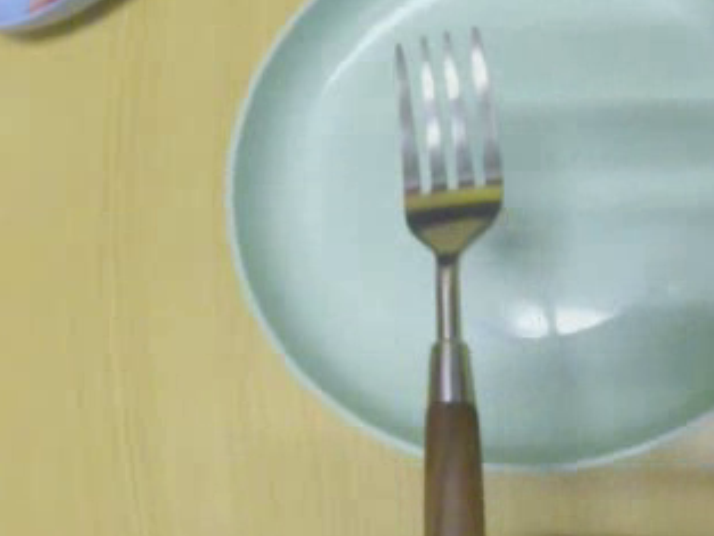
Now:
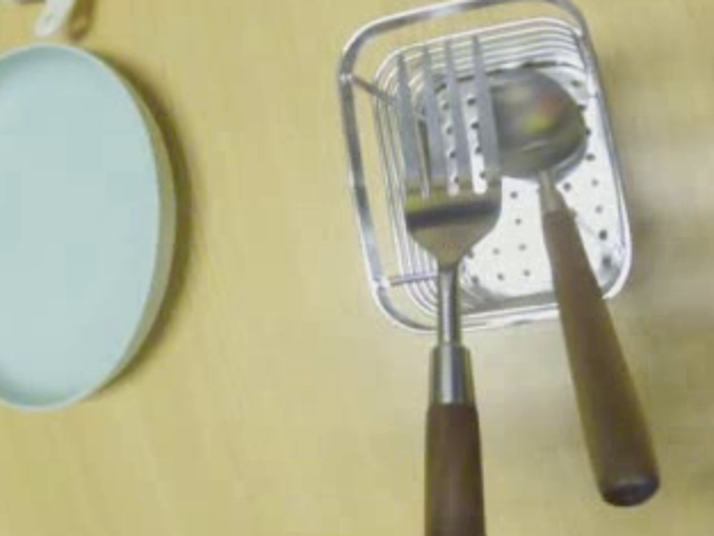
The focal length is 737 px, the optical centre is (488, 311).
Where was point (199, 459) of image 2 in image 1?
out of view
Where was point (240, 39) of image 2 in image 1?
out of view
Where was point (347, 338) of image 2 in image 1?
out of view
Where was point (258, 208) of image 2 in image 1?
out of view
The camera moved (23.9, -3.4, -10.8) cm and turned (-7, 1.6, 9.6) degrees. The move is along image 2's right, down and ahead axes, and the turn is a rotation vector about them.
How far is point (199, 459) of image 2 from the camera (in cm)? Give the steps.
In image 1: out of view, so can't triangulate
Depth by eye ~ 33.8 cm
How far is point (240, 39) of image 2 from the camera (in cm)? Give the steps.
In image 1: out of view, so can't triangulate
Depth by eye ~ 31.5 cm
